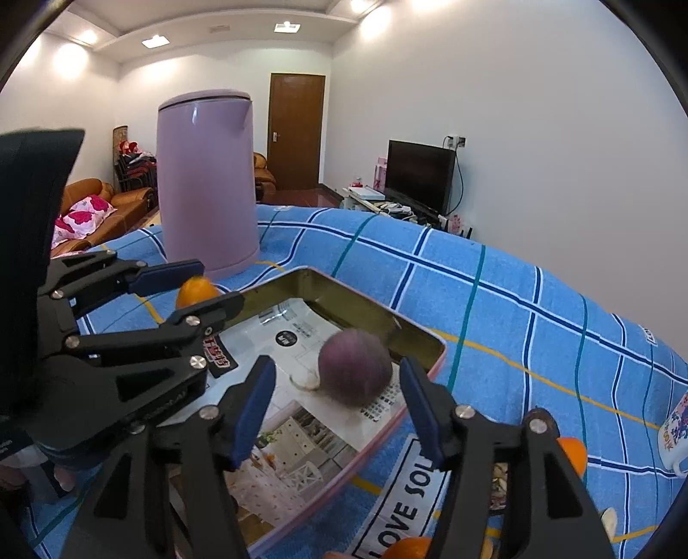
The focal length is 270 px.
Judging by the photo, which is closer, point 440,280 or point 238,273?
point 440,280

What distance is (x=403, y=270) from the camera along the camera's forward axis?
0.292 meters

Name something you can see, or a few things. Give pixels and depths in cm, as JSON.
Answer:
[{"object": "purple round fruit", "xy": [355, 372], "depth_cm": 14.7}, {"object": "metal tray", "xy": [419, 338], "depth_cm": 18.5}]

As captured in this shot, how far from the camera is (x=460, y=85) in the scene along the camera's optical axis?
3.989 ft

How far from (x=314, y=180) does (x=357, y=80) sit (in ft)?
6.571

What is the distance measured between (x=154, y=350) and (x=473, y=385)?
220 mm

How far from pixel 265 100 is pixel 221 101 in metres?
4.256

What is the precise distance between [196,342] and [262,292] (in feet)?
0.375

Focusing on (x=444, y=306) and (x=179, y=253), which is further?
(x=179, y=253)

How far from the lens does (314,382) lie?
18.9 cm

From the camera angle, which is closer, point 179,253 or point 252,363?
point 252,363

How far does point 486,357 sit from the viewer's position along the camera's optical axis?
0.212 m

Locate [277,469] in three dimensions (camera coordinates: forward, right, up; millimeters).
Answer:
(129, -35, -104)

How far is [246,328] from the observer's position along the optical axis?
220 mm

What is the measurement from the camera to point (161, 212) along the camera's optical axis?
270 millimetres

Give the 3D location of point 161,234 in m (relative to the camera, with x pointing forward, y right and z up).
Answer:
(0.354, -0.285, 0.098)

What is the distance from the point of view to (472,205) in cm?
144.0

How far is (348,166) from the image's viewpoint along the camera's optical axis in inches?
124.44
